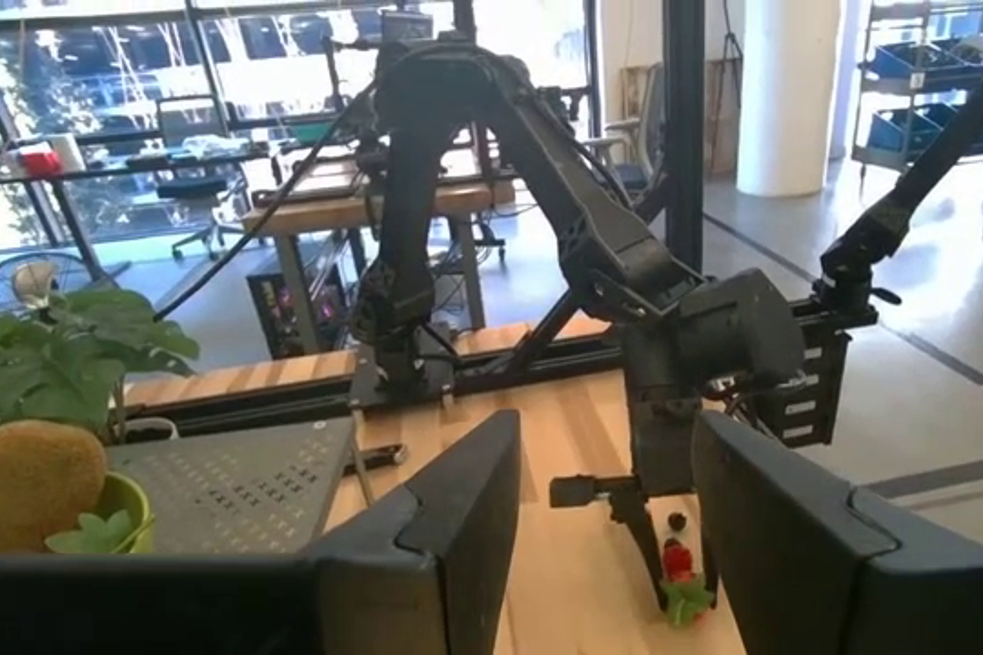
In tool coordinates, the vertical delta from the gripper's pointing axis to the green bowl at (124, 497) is 11 cm down.
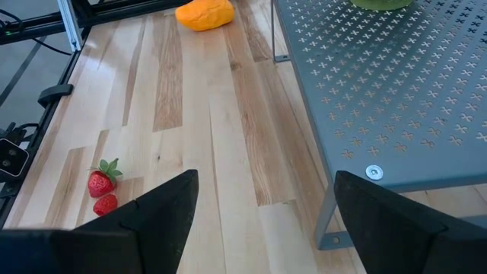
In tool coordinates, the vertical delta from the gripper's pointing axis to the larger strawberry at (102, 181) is 10 cm down.
